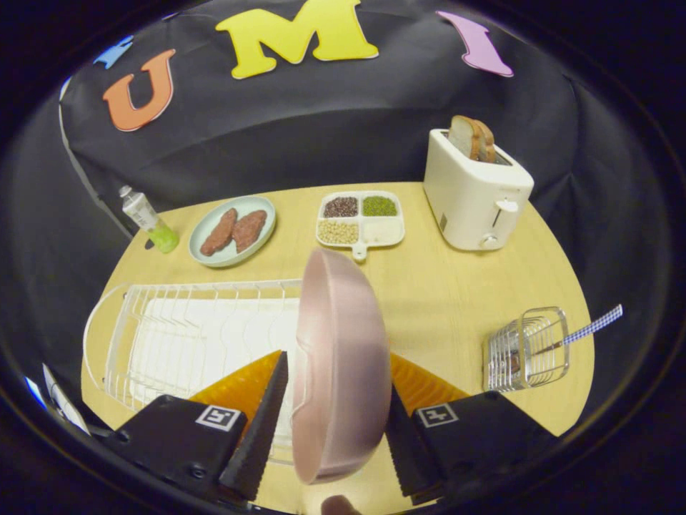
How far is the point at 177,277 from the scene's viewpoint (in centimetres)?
38.6

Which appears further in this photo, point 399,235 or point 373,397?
point 399,235

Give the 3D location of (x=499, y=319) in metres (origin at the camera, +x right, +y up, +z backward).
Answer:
(0.243, -0.105, -0.280)

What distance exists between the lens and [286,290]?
13.54 inches

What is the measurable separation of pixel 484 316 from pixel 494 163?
28.0cm

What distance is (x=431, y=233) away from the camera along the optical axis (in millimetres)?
420

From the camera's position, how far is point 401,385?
0.095 m

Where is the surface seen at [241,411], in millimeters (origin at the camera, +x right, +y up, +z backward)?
(-38, -68, -62)

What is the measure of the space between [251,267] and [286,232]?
0.113 m

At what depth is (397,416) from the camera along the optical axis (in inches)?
2.69

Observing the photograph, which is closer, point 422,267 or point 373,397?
point 373,397

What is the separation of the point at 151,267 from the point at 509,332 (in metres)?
0.701

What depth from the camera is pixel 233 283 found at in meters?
0.288

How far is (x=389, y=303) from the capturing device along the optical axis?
323 mm

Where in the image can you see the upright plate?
(339, 365)

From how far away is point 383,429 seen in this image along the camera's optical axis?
0.221 feet

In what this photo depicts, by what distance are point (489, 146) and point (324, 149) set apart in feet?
1.284

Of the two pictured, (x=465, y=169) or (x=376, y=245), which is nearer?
(x=465, y=169)
